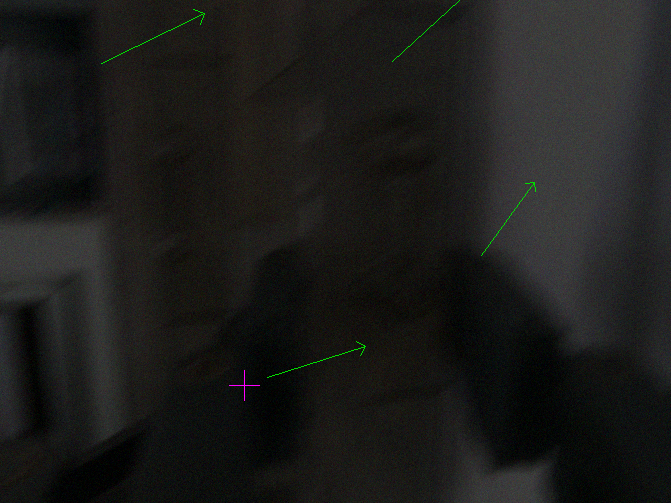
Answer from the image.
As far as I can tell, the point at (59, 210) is one hundred fifty-four centimetres from the camera.
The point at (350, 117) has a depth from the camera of nine centimetres.
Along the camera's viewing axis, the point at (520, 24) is thirteen centimetres out.
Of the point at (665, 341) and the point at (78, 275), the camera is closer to the point at (665, 341).
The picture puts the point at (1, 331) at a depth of one hundred fifteen centimetres.
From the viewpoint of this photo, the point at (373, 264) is nine centimetres away.
